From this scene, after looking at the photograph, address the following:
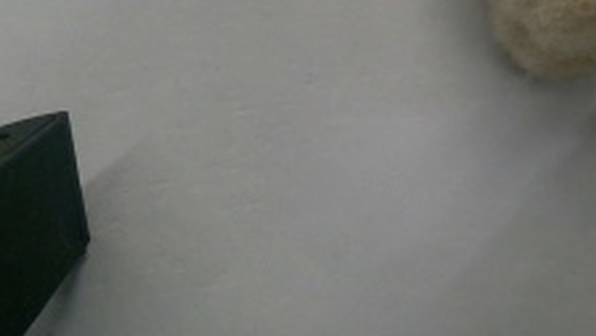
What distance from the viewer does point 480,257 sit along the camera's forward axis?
9.6cm

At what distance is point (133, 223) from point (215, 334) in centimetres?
2.4

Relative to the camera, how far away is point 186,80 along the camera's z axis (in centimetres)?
11.0

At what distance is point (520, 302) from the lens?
0.093 metres

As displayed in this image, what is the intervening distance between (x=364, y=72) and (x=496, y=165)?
3.0 centimetres

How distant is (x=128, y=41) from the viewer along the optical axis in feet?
0.372

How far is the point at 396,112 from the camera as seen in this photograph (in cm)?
10.6

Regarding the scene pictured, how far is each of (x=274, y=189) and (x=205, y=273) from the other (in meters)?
0.018

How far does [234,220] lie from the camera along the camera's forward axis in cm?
9.9

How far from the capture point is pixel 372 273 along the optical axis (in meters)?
0.095

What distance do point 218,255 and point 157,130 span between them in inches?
1.03

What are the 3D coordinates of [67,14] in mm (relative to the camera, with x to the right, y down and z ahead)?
(-46, -31, 116)

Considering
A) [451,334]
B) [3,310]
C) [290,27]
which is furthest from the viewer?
[290,27]

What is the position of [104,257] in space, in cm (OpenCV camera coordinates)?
(-3.2, 1.5, 9.8)

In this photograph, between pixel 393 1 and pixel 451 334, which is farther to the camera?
pixel 393 1

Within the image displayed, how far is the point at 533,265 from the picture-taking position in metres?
0.095

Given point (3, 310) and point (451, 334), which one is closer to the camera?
point (3, 310)

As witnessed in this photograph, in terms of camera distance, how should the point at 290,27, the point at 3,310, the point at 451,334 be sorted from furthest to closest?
the point at 290,27 > the point at 451,334 > the point at 3,310

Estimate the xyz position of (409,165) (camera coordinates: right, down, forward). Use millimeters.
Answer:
(20, -1, 102)

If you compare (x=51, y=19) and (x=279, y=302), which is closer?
(x=279, y=302)

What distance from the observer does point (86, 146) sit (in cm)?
10.5

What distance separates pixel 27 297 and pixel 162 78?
1.95 inches

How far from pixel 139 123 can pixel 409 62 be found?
2.05 inches
